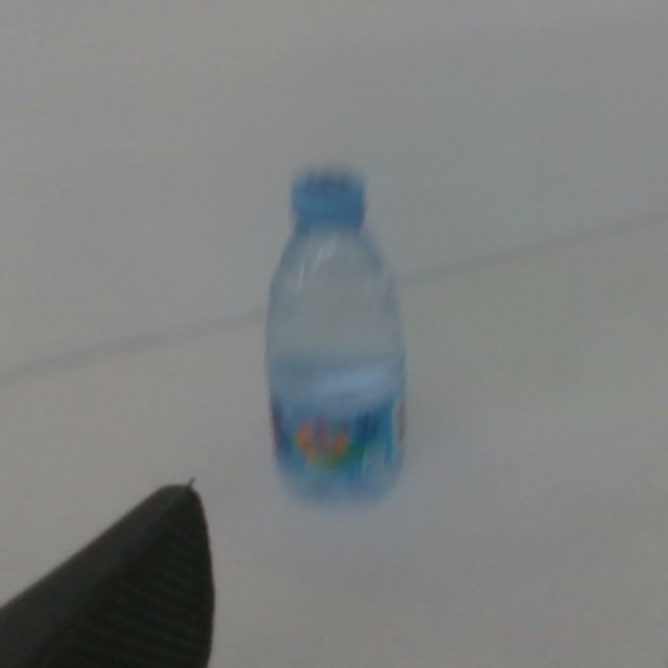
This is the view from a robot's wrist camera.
- lateral correction for the blue cap: Left.
- range to the blue cap: 0.37 m.
